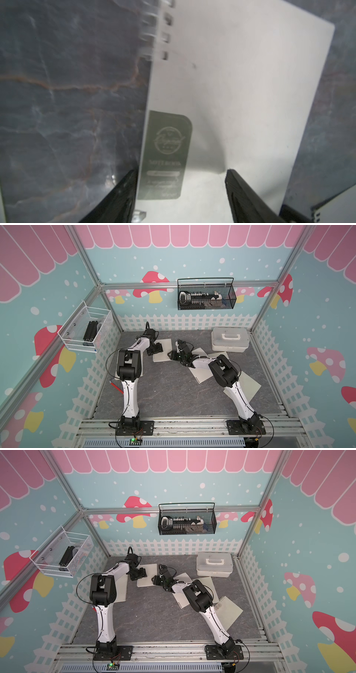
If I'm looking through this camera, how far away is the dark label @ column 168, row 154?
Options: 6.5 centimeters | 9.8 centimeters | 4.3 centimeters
9.8 centimeters
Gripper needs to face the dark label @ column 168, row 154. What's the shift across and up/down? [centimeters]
left: 0.9 centimeters, up: 1.3 centimeters
